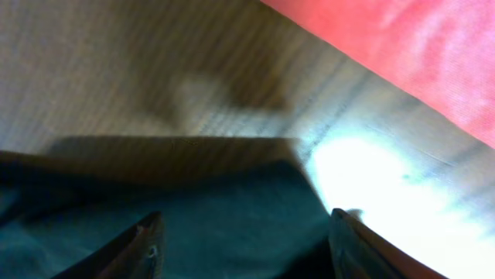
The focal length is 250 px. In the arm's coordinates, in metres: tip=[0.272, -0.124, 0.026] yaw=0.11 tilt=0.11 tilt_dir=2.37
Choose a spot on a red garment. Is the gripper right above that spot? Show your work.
Red garment: pixel (421, 41)
Where the gripper would land: (248, 199)
Gap right in the image ≈ 0.069 m
Gap up in the image ≈ 0.068 m
Image right, in the arm's axes = (cos(yaw), sin(yaw)) = (cos(0.11), sin(0.11)) = (0.994, 0.110)
Image up, in the arm's axes = (-sin(yaw), cos(yaw)) = (-0.110, 0.994)
Move = gap right * image right + gap up * image up = 0.069 * (0.994, 0.110) + 0.068 * (-0.110, 0.994) = (0.061, 0.075) m
Target = tip + move = (0.272, -0.124) + (0.061, 0.075) = (0.333, -0.049) m
Length of the move = sqrt(0.061^2 + 0.075^2) = 0.097 m
Lined up (within 0.02 m)? 0.097 >= 0.02, so no
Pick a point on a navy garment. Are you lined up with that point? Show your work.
Navy garment: pixel (246, 222)
Where the gripper would land: (248, 199)
Gap right in the image ≈ 0.000 m
Gap up in the image ≈ -0.012 m
Image right, in the arm's axes = (cos(yaw), sin(yaw)) = (cos(0.11), sin(0.11)) = (0.994, 0.110)
Image up, in the arm's axes = (-sin(yaw), cos(yaw)) = (-0.110, 0.994)
Move = gap right * image right + gap up * image up = 0.000 * (0.994, 0.110) + (-0.012) * (-0.110, 0.994) = (0.001, -0.012) m
Target = tip + move = (0.272, -0.124) + (0.001, -0.012) = (0.273, -0.136) m
Length of the move = sqrt(0.001^2 + (-0.012)^2) = 0.012 m
Lined up (within 0.02 m)? 0.012 < 0.02, so yes
